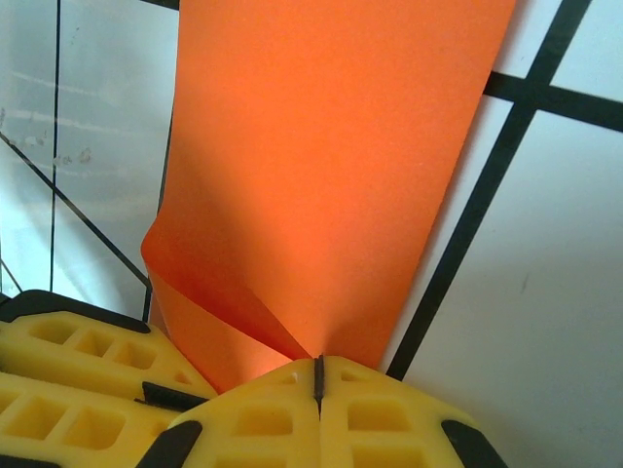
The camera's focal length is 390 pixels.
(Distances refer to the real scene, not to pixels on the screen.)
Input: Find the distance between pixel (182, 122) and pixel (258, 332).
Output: The 3D distance between pixel (182, 122) and pixel (258, 332) comes to 71 millimetres.
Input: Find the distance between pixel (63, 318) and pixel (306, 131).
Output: The 3D distance between pixel (63, 318) and pixel (306, 131) comes to 90 millimetres.
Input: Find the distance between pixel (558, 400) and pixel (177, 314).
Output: The 3D distance between pixel (558, 400) and pixel (177, 314) comes to 106 millimetres.
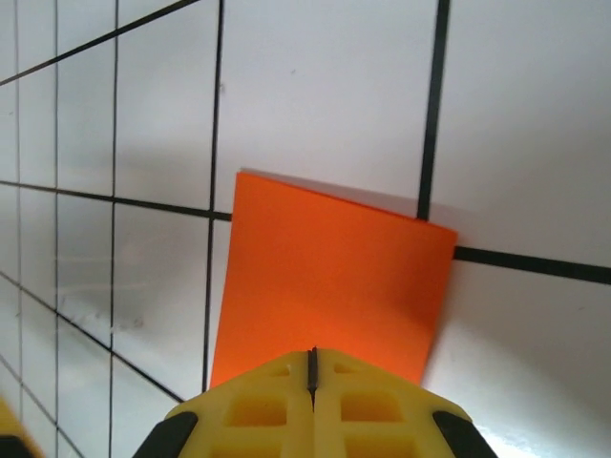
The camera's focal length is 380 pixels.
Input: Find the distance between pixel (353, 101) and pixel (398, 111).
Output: The 3D distance between pixel (353, 101) and pixel (398, 111) comes to 17 millimetres.
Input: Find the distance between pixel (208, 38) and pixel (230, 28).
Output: The 3D distance between pixel (208, 38) and pixel (230, 28) comes to 15 millimetres.
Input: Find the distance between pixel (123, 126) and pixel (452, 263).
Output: The 3D distance between pixel (123, 126) and pixel (452, 263) comes to 203 millimetres.
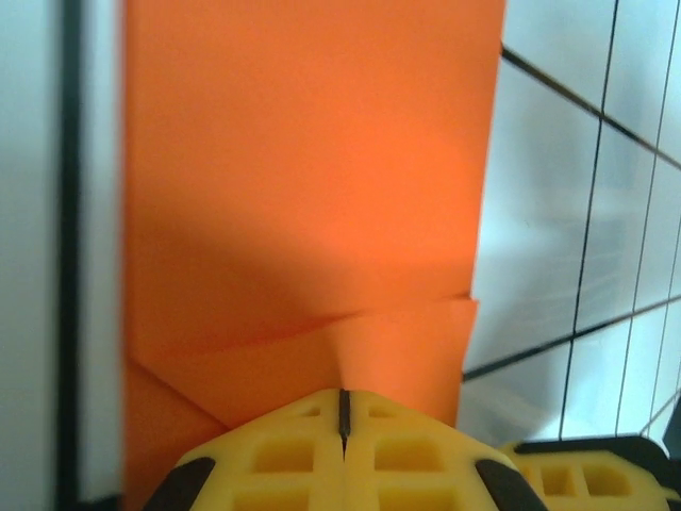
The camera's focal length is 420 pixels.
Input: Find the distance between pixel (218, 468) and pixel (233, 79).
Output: The 3D distance between pixel (218, 468) and pixel (233, 79) comes to 62 millimetres.
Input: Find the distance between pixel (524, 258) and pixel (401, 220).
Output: The 3D distance between pixel (524, 258) and pixel (401, 220) comes to 70 millimetres.
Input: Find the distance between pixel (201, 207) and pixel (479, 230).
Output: The 3D distance between pixel (201, 207) and pixel (479, 230) comes to 88 millimetres.
